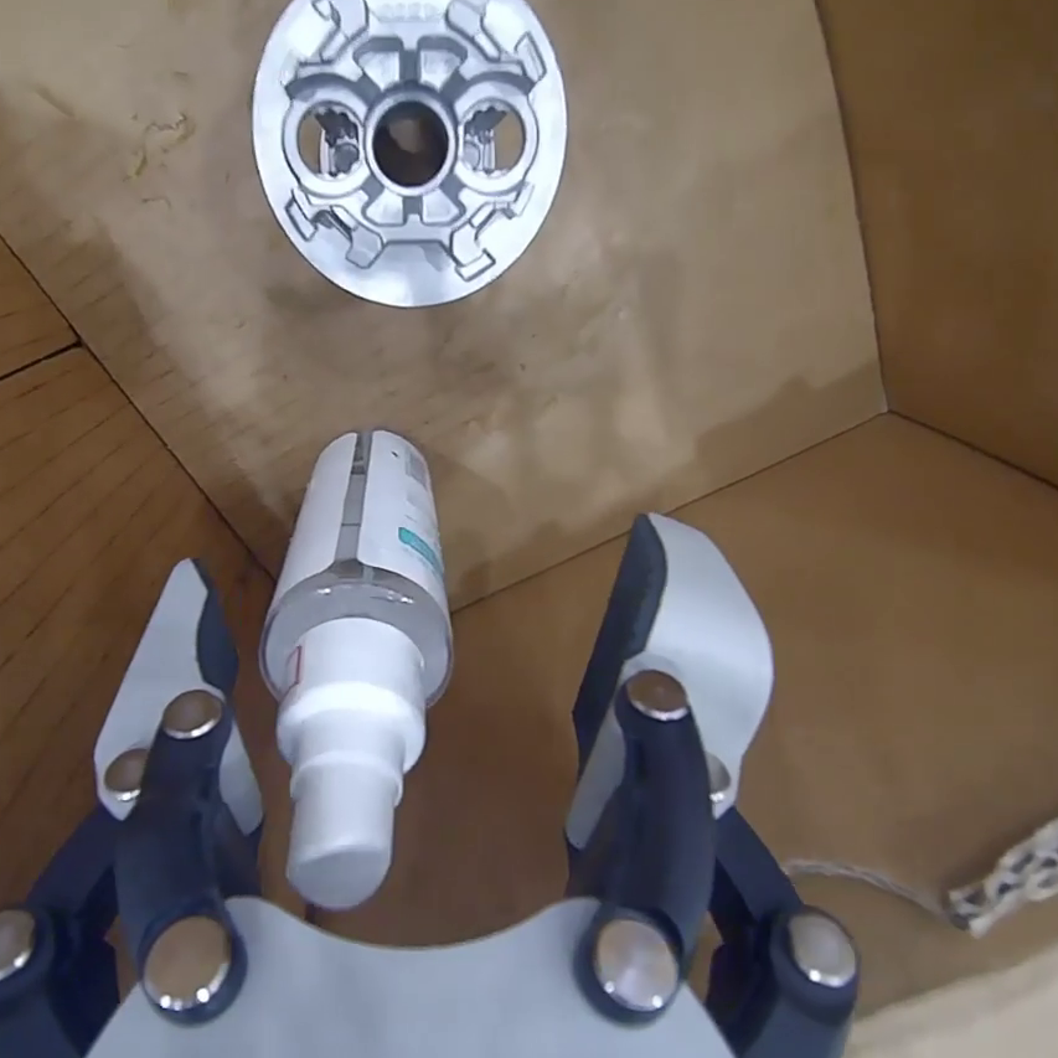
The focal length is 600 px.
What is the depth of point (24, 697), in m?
0.114
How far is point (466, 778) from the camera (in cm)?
17.3
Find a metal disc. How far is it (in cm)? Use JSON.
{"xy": [411, 106], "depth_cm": 14.4}
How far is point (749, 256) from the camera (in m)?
0.176
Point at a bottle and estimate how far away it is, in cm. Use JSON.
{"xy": [355, 651], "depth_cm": 10.3}
